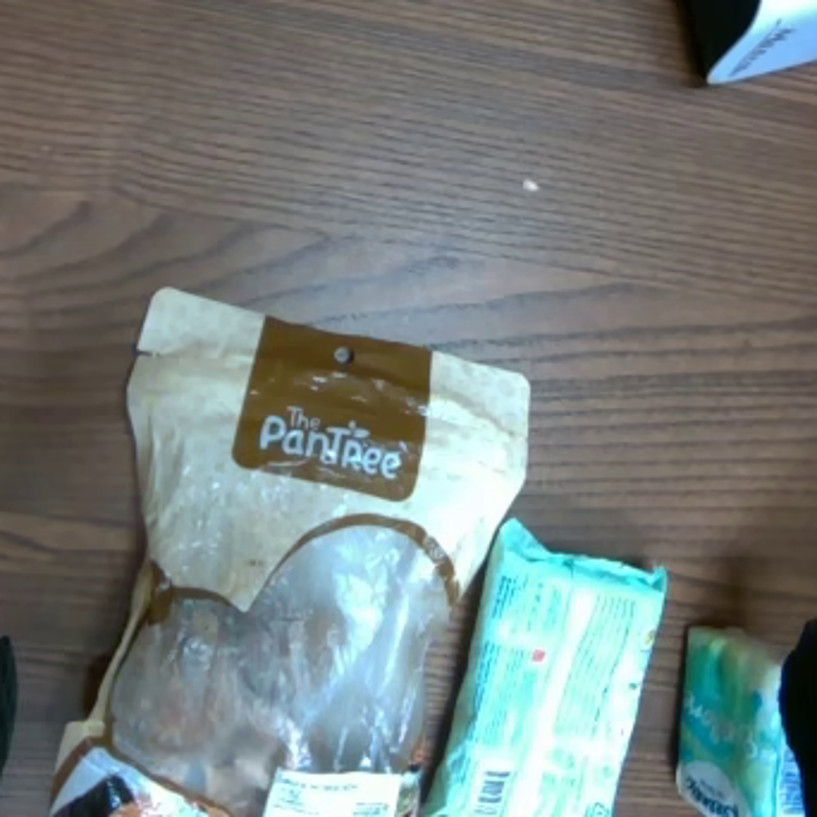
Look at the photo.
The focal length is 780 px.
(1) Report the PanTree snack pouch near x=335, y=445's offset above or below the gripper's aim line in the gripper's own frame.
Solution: 7.3 cm down
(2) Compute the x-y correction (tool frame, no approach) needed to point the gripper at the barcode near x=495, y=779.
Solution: 4.9 cm right / 19.9 cm down
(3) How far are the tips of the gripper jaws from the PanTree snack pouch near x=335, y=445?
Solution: 19.2 cm
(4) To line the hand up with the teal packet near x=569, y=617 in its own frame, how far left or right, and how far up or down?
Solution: 7.7 cm right / 14.2 cm down
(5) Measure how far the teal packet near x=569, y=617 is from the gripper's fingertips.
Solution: 23.0 cm
